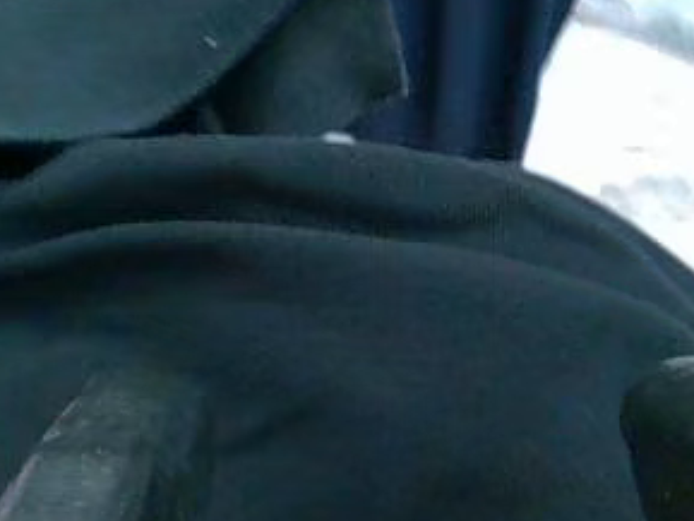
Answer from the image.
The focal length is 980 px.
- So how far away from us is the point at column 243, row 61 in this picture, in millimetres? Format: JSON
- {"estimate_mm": 192}
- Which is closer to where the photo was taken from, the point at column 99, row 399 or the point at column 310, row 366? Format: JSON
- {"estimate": "point at column 99, row 399"}
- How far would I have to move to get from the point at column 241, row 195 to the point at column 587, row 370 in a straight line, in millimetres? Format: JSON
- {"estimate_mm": 60}
